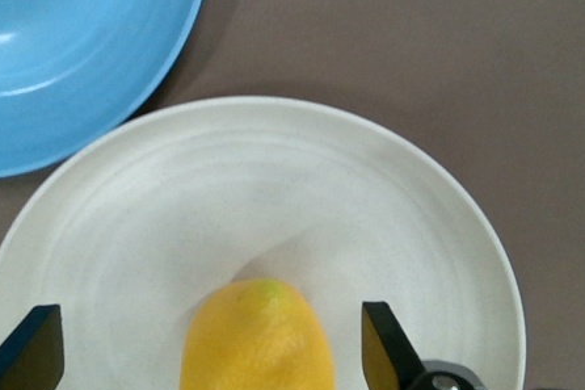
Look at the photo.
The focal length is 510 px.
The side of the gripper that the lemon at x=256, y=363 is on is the right.
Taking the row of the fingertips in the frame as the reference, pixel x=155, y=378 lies below it.
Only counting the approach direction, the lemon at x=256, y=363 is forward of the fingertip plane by 1.0 cm.
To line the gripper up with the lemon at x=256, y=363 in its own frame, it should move 1.5 cm to the right and 2.4 cm down.
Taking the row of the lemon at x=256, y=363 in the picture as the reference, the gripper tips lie above it.
